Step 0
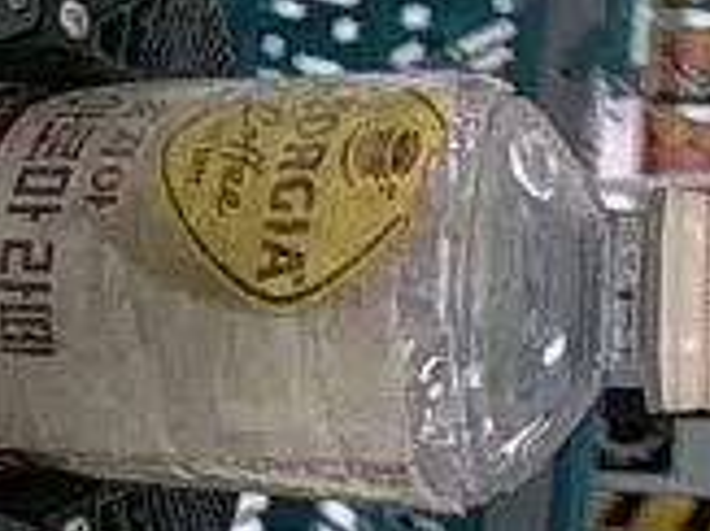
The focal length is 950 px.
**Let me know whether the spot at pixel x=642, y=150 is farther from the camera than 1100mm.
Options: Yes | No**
Yes

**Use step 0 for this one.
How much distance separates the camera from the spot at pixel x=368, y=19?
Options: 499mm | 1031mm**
499mm

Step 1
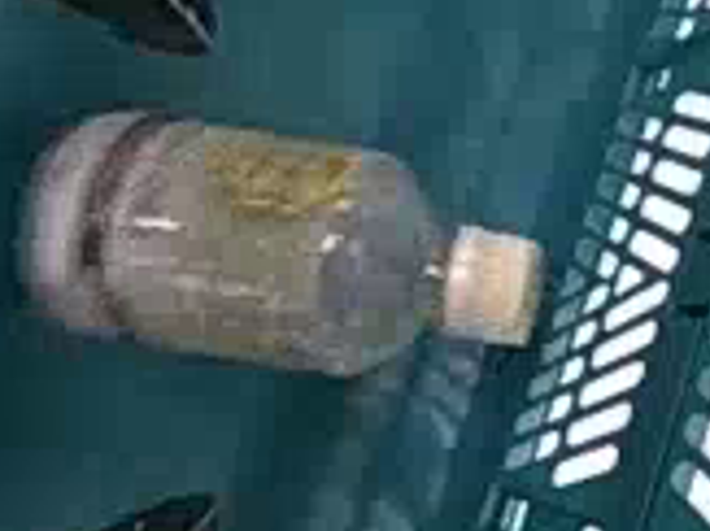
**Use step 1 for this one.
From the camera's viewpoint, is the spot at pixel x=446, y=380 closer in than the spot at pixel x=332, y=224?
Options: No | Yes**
No

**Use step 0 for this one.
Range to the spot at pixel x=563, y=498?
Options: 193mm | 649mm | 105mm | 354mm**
354mm

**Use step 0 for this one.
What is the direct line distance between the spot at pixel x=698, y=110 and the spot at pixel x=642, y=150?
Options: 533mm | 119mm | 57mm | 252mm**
119mm

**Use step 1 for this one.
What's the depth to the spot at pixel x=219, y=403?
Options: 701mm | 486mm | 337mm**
337mm

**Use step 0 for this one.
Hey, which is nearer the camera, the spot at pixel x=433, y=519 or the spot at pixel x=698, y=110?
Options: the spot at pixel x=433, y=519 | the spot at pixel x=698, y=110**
the spot at pixel x=433, y=519

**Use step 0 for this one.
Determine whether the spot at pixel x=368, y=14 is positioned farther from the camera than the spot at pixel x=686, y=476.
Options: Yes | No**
No

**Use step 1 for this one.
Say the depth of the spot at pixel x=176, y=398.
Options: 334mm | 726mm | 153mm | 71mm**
334mm

